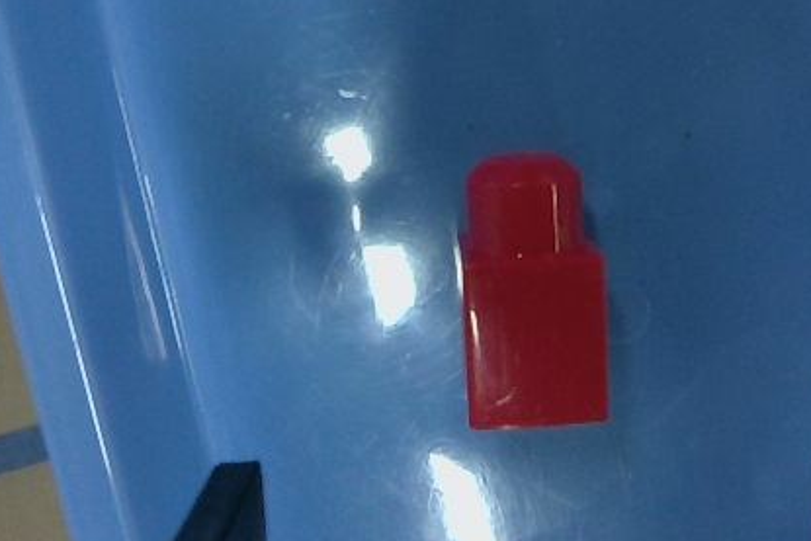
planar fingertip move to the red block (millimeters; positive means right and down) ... 3, -19
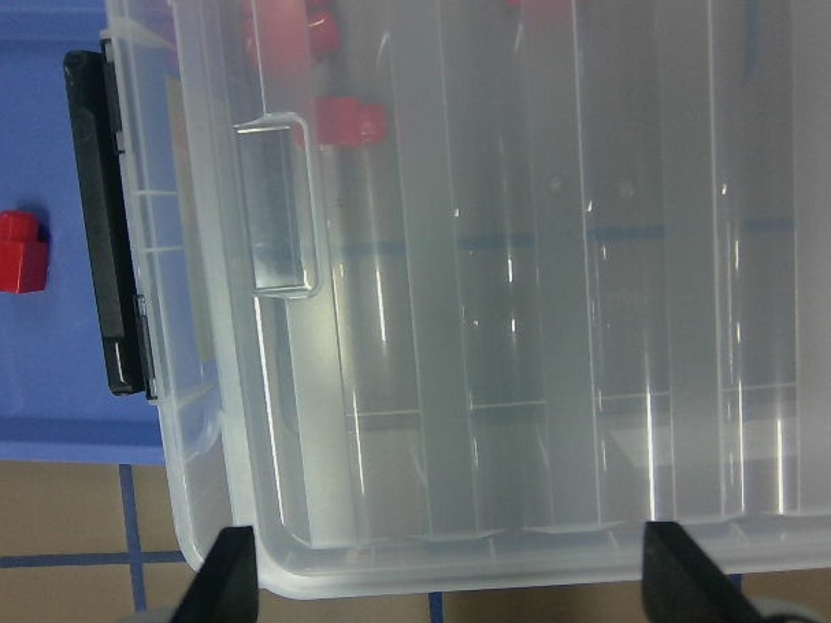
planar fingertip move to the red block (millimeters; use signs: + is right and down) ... -287, -62
